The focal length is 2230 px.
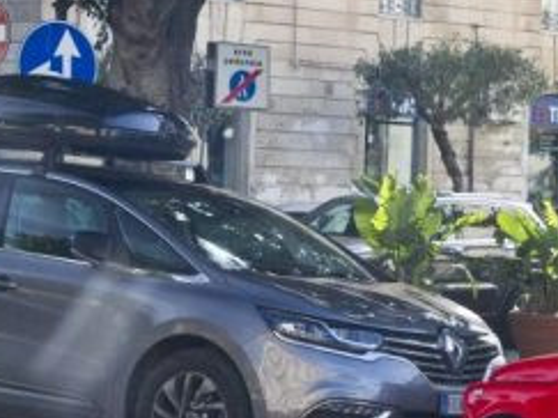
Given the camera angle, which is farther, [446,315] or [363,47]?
[363,47]

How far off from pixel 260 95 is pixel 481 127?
23.5 meters

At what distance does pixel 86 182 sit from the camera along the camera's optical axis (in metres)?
12.7

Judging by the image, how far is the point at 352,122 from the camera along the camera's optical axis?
42.9m

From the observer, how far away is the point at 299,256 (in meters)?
12.8

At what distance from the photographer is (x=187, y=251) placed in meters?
12.2

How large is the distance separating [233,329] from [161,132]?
2582mm

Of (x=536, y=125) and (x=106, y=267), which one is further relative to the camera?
(x=536, y=125)

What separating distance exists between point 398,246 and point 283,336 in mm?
6425

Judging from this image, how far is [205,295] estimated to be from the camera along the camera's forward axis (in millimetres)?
11913

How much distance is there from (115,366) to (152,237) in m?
0.73

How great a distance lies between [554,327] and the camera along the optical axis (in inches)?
722

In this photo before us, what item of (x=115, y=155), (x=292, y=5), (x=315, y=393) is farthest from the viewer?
(x=292, y=5)

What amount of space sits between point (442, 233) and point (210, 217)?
5837 millimetres

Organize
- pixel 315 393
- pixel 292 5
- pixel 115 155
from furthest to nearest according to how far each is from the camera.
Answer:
1. pixel 292 5
2. pixel 115 155
3. pixel 315 393

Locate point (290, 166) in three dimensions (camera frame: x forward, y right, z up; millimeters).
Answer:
(42017, 218, 798)

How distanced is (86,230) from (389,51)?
2971cm

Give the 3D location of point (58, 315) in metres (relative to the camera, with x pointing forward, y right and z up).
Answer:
(12.45, -1.21, -0.59)

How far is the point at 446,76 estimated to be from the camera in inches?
1597

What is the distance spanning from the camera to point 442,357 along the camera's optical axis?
39.6ft

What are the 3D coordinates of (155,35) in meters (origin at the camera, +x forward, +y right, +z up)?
(17.57, -0.96, 1.35)

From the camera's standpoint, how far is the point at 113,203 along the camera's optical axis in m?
12.5

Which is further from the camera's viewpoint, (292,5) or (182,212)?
(292,5)
